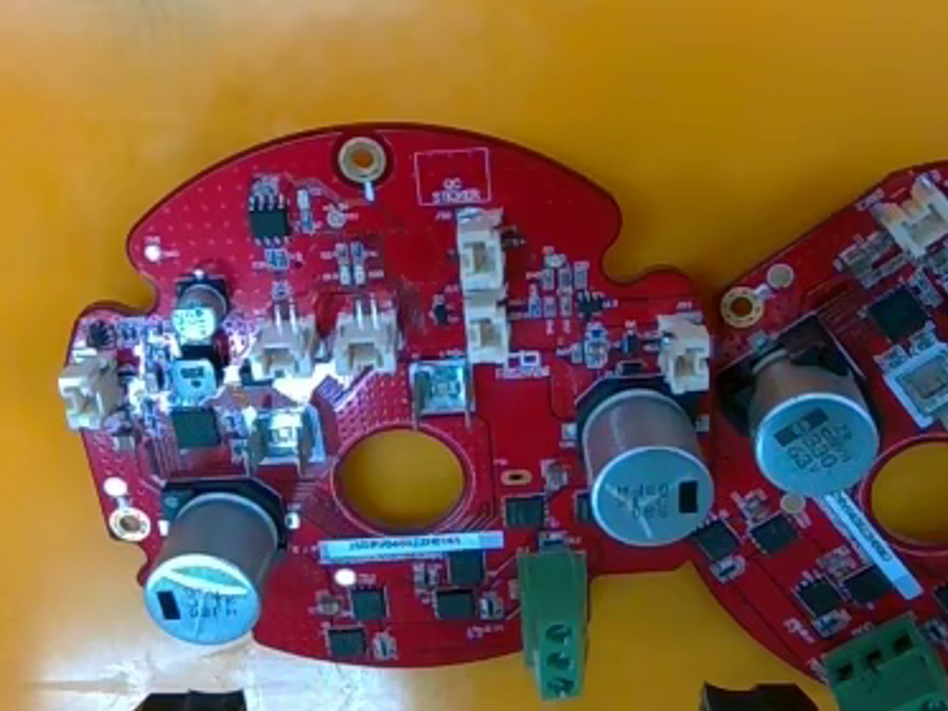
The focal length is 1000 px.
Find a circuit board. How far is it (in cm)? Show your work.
Position in the image: (283, 311)
Endpoints: (67, 400), (705, 389)
Size in the image = √((705 - 67)² + (400 - 389)²) = 638 px
Real size ≈ 8.7 cm
Depth = focal length × real size / size in the image = 1000 × 8.7 / 638 = 13.6 cm
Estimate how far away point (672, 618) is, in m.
0.16
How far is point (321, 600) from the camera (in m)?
0.15
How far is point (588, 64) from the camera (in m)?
0.14
